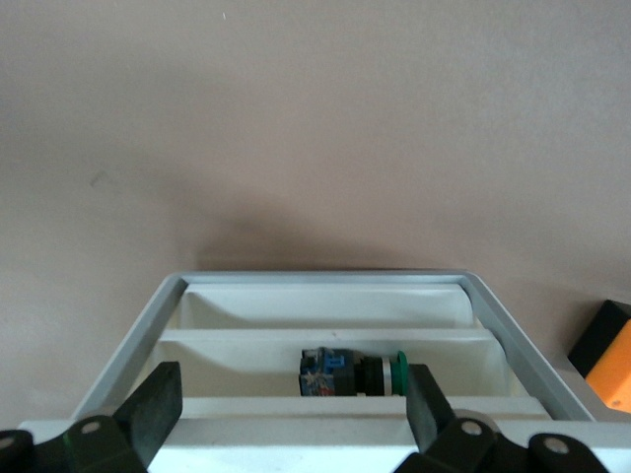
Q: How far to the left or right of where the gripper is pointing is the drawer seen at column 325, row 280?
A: Maybe 0.017 m right.
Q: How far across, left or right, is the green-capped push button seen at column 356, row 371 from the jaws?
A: 0.037 m right.
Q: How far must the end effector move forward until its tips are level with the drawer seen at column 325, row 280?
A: 0.184 m from the fingertips.
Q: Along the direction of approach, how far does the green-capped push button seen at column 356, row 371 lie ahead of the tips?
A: The green-capped push button seen at column 356, row 371: 0.104 m.
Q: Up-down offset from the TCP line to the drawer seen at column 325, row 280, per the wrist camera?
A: Move 0.010 m up.
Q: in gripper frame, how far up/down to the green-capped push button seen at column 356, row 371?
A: Move the gripper 0.041 m down.
